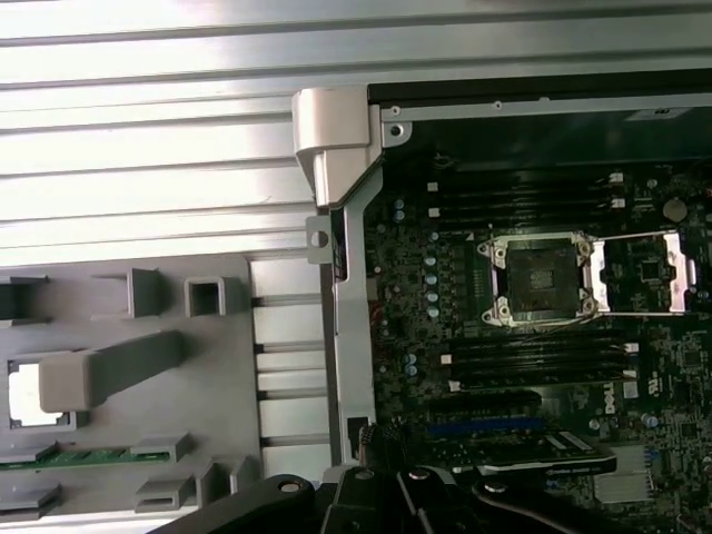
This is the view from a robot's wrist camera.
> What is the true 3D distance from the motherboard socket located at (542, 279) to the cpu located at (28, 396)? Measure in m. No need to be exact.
Close to 0.43 meters.
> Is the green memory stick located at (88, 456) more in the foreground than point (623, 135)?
nope
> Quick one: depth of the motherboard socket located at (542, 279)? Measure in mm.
358 millimeters, roughly.
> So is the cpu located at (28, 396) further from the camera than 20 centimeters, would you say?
yep
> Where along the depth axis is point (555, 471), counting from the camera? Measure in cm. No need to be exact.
29 centimeters, roughly.
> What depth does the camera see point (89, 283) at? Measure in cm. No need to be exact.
It's 37 centimeters away.
